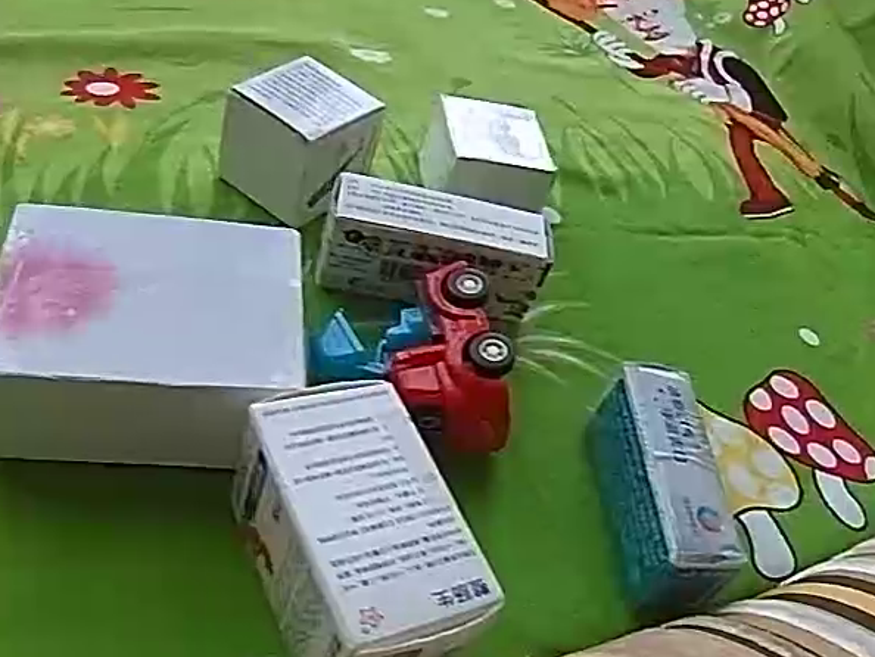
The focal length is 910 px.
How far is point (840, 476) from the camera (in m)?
0.330
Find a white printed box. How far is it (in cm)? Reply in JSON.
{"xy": [360, 541], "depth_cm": 20.0}
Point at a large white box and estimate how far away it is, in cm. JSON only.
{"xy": [139, 335], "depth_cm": 22.0}
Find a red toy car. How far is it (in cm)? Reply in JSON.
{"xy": [455, 360], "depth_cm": 25.5}
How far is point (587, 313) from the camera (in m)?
0.335
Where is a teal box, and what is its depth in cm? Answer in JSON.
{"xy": [662, 489], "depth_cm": 25.2}
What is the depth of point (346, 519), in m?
0.202
